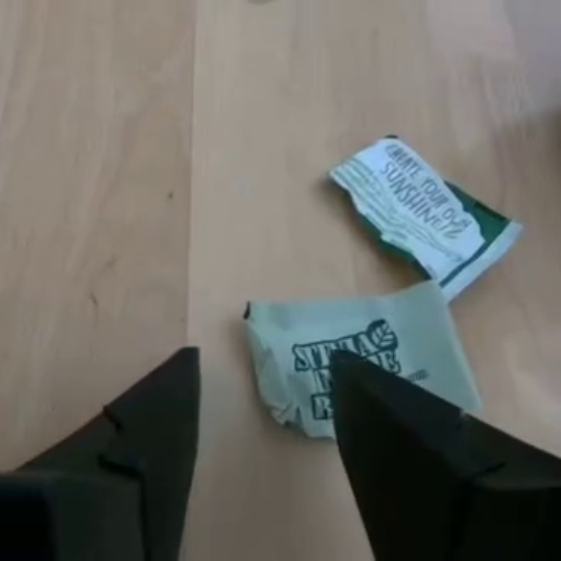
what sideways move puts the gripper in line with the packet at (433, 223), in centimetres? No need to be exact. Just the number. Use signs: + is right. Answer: 5
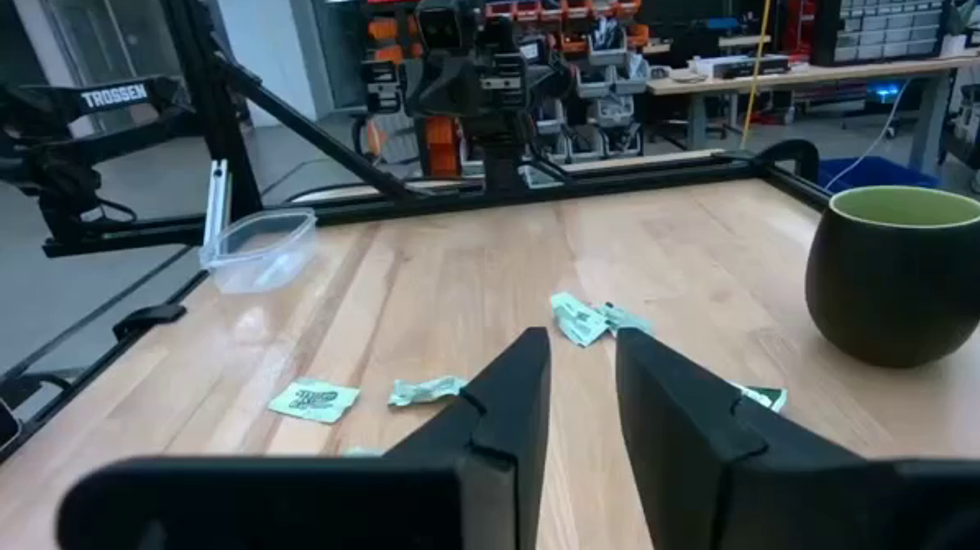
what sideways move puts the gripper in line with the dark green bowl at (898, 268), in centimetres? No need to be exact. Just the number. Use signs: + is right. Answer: 22
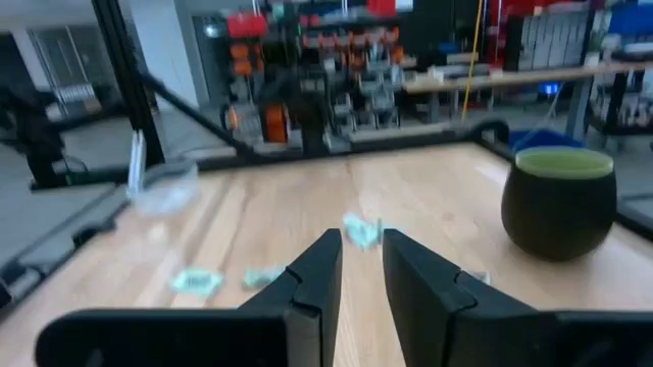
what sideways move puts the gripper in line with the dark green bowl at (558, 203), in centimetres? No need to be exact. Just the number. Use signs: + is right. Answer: 22
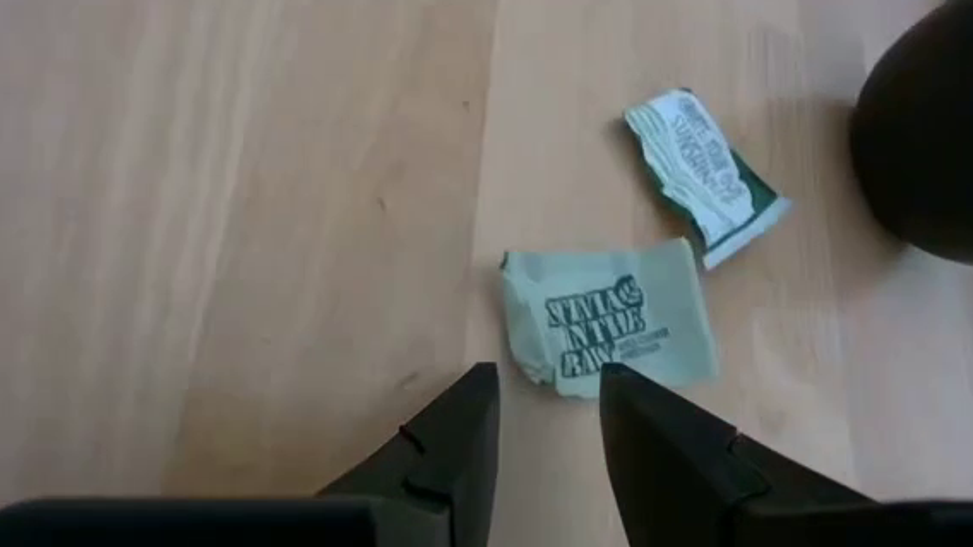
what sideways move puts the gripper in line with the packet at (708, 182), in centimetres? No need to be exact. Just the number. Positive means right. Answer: 5
